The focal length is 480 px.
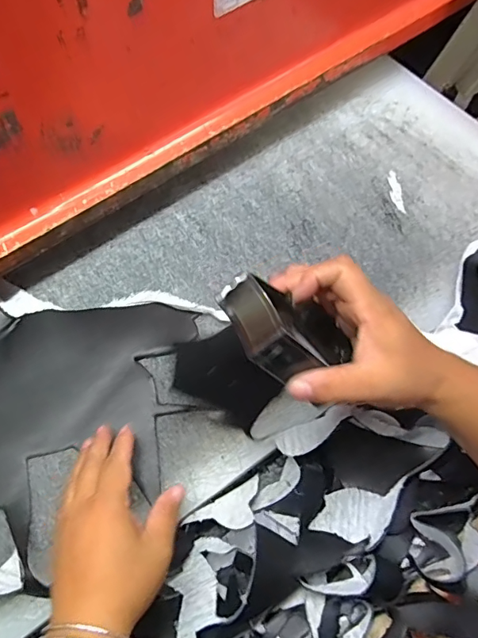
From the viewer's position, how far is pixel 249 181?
0.56 m

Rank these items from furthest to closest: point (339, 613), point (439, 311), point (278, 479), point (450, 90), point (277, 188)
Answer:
point (450, 90) → point (277, 188) → point (439, 311) → point (278, 479) → point (339, 613)

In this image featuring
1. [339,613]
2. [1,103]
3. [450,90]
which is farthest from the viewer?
[450,90]

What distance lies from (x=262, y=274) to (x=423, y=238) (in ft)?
0.59

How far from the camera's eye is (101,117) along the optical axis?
1.348 feet

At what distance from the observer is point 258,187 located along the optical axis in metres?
0.56

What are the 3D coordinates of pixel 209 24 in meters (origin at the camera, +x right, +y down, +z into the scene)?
(-0.028, -0.253, 0.420)

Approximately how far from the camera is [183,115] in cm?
47.8

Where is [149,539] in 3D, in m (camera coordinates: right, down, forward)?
(-0.064, 0.156, 0.326)

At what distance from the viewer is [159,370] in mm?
449

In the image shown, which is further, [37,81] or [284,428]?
[284,428]

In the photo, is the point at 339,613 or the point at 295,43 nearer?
the point at 339,613

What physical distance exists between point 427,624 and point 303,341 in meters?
0.23

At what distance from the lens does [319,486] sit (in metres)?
0.43

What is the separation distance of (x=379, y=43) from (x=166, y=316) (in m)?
0.41

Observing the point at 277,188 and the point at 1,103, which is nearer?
the point at 1,103

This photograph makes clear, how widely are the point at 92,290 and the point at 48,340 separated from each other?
0.226ft

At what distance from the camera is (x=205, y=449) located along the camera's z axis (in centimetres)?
42.5

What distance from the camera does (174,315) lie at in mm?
471

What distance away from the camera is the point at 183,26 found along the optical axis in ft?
1.32

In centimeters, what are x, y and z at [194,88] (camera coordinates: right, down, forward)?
(-4.5, -22.0, 46.4)

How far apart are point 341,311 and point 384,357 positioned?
4.7 centimetres

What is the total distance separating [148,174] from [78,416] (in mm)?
247
